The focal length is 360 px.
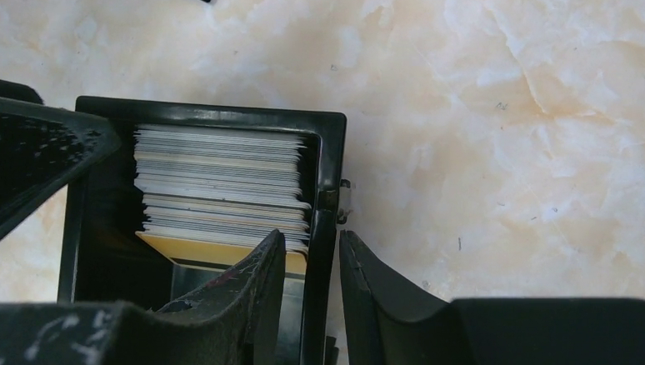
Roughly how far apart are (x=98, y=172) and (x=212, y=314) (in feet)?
0.426

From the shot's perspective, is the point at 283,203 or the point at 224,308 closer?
the point at 224,308

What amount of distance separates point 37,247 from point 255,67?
0.642ft

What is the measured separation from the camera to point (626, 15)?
7.83 inches

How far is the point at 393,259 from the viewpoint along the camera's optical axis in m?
0.214

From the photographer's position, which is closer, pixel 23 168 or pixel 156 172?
pixel 23 168

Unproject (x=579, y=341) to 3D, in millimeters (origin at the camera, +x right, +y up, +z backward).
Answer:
(23, -14, -32)

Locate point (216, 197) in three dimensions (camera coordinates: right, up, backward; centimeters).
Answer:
(-5.1, -0.7, -17.4)

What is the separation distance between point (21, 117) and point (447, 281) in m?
0.209

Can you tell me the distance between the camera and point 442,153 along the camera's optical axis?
0.211m

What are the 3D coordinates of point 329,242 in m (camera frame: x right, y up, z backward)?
(0.003, -0.024, -0.142)

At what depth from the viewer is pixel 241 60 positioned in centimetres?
22.9

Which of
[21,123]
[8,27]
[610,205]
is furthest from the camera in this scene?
[8,27]

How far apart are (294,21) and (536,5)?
141mm

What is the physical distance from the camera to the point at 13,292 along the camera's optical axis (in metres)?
0.249

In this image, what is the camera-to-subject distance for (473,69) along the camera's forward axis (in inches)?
8.25

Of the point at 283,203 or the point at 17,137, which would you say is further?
the point at 283,203

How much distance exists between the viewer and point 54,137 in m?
0.118

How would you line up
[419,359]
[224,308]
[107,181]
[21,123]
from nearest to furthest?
[419,359] → [224,308] → [21,123] → [107,181]

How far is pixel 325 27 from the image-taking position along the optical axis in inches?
8.73

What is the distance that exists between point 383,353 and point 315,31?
0.668 ft

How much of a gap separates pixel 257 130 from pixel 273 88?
0.281 ft

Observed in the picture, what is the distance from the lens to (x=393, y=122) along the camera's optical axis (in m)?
0.215
